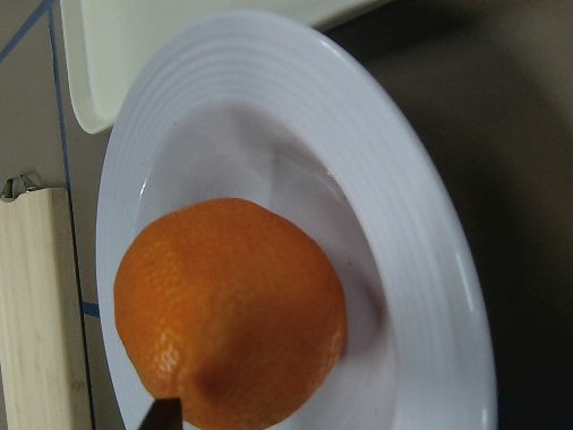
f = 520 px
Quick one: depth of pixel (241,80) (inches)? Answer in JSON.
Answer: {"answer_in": 6.8}
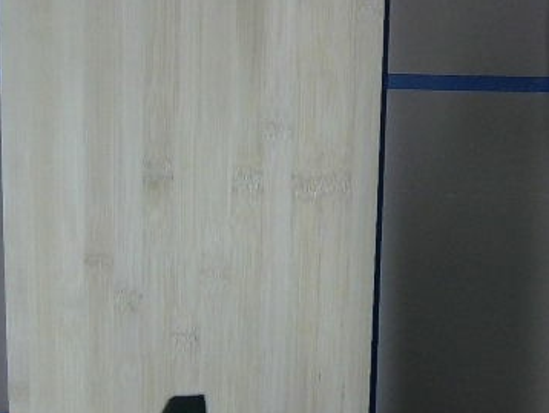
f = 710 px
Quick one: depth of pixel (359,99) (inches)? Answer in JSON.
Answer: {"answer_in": 17.2}
